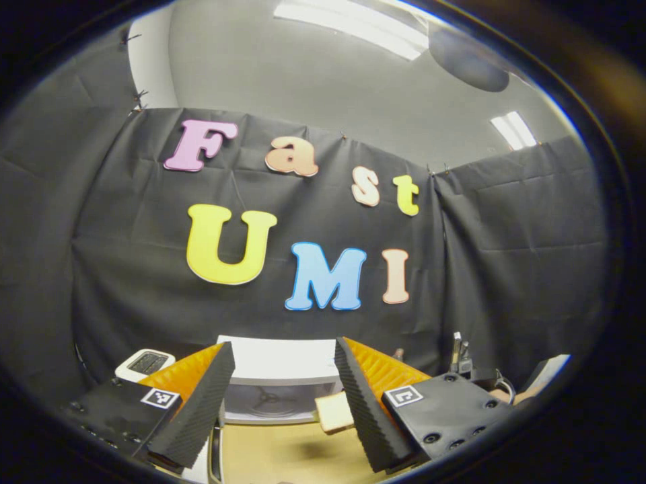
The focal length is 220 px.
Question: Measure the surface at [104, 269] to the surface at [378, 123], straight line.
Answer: 271.2 cm

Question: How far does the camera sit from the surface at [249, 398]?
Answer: 47.8 cm

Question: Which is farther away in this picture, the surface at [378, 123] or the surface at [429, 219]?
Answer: the surface at [378, 123]

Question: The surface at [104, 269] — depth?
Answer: 47.7 cm

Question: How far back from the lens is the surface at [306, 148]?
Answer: 99.1 cm

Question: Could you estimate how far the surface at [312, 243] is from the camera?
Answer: 92.8 cm

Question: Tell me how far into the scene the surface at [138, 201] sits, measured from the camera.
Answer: 60.9 cm

